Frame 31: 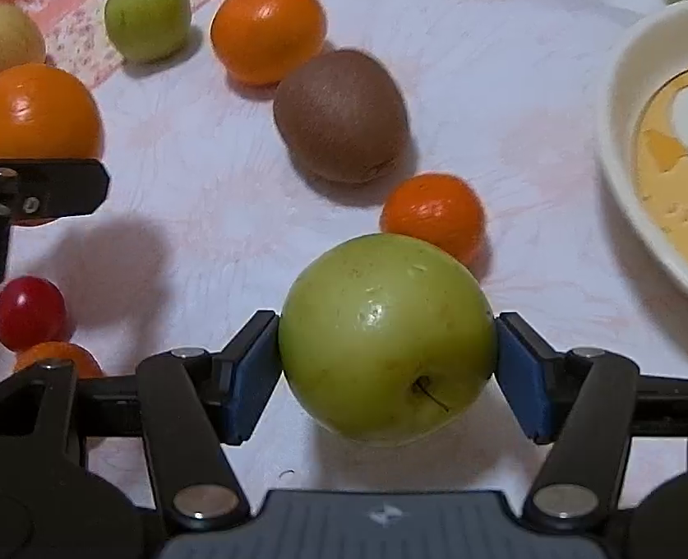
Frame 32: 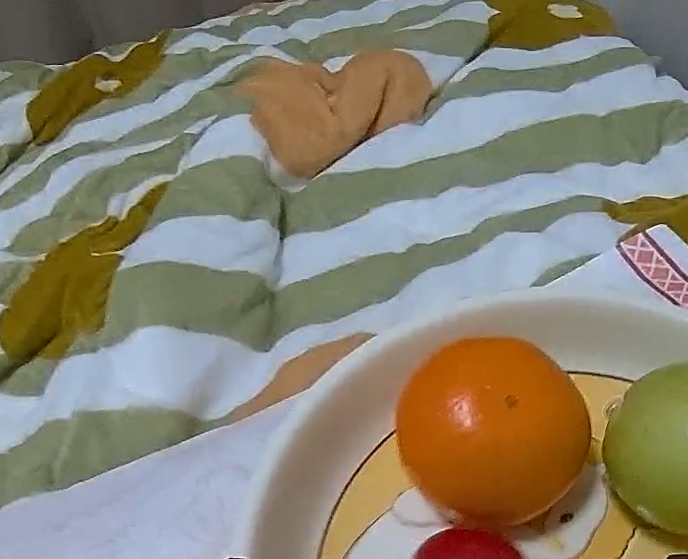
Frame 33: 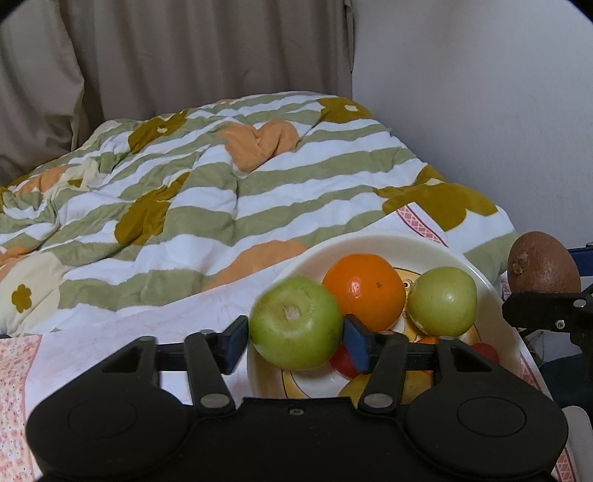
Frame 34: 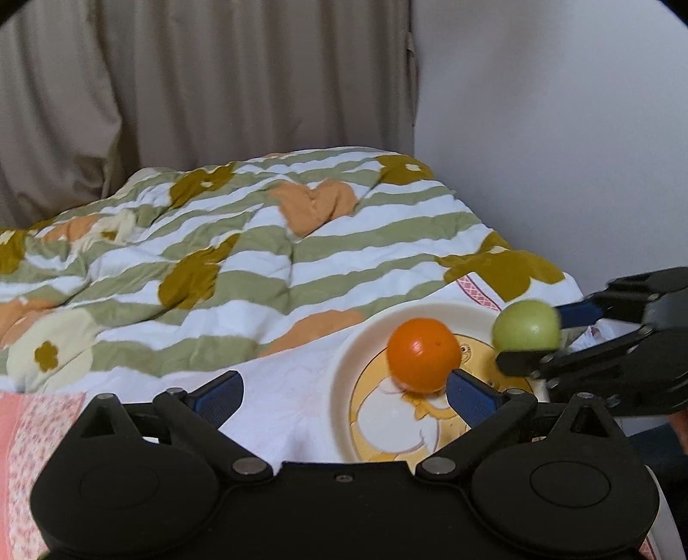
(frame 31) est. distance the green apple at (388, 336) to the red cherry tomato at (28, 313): 16.3 centimetres
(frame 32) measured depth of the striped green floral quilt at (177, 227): 60.6 centimetres
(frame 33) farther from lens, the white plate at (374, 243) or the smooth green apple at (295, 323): the white plate
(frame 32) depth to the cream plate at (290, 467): 21.1 centimetres
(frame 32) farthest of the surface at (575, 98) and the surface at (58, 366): the surface at (575, 98)
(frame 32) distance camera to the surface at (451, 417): 19.1 centimetres
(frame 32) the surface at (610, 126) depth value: 66.8 centimetres
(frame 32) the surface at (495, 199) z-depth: 62.7 centimetres
